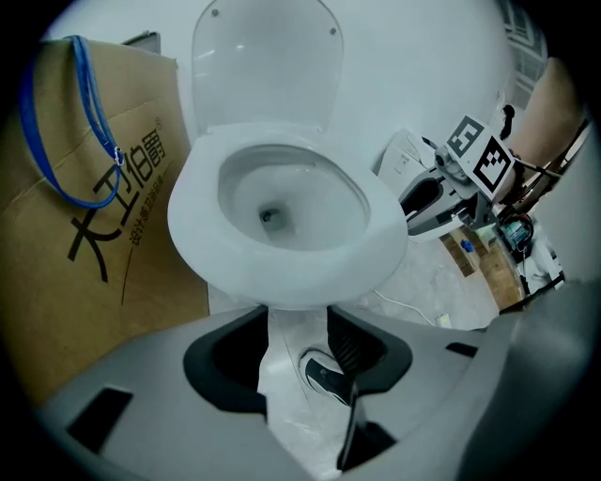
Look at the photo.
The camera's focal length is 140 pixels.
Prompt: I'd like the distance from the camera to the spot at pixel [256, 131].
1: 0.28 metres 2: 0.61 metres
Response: 1

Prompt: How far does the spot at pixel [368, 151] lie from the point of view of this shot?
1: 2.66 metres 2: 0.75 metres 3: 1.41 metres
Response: 2

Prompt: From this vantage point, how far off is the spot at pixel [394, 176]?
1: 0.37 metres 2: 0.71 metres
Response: 2

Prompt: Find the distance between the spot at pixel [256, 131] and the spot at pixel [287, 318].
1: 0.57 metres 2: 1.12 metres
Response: 1

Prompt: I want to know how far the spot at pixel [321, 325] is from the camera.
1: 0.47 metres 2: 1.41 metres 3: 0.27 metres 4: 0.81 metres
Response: 1

